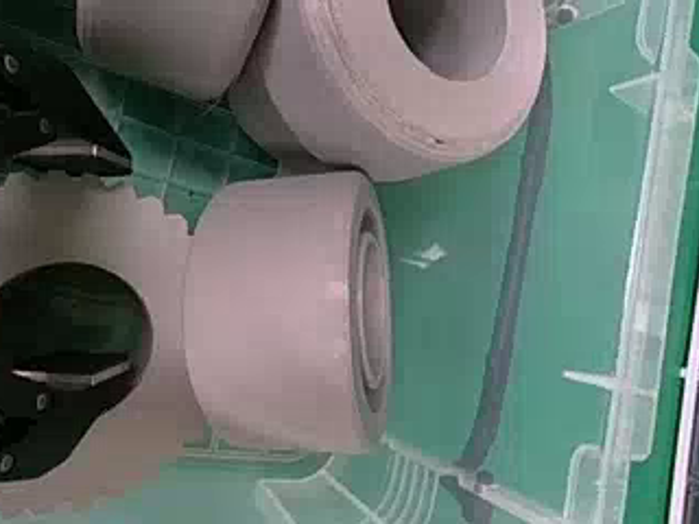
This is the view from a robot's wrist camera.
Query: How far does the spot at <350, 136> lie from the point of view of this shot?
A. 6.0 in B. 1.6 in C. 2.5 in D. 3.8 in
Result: A.
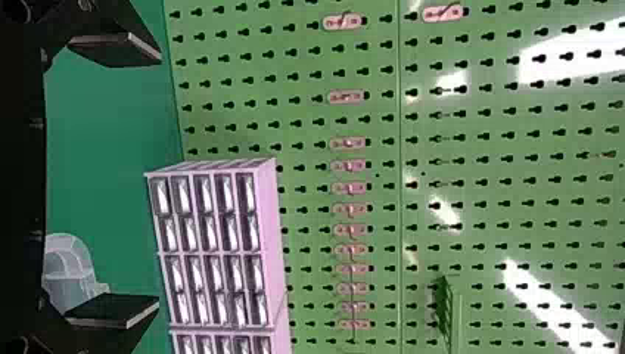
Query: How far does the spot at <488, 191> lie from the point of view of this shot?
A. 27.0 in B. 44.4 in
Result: A.
